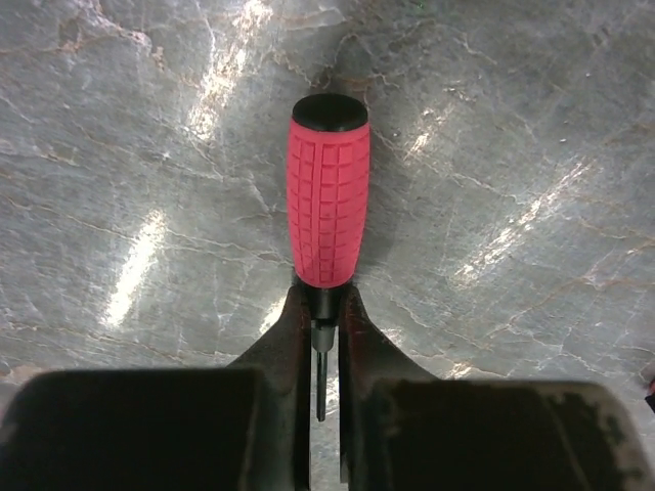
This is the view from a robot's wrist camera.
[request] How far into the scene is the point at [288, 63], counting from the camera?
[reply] 104 mm
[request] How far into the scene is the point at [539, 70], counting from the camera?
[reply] 104 mm
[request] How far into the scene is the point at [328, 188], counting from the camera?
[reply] 99 mm
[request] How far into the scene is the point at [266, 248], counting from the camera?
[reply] 141 mm
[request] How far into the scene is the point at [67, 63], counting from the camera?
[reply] 105 mm
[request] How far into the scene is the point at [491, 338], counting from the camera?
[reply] 166 mm
